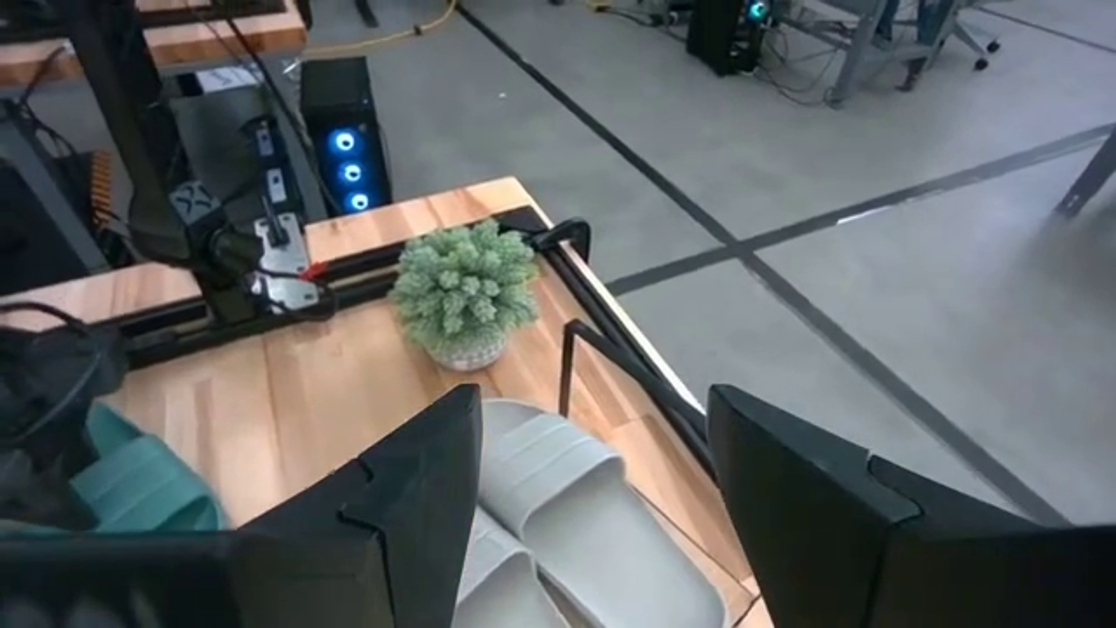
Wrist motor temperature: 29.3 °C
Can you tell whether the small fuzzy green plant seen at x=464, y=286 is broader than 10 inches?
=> No.
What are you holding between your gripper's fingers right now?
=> Nothing appears to be held, as the gripper's fingers are open and apart.
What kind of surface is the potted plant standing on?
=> A light wooden tabletop
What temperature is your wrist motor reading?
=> My wrist motor is reading 29.3 °C.
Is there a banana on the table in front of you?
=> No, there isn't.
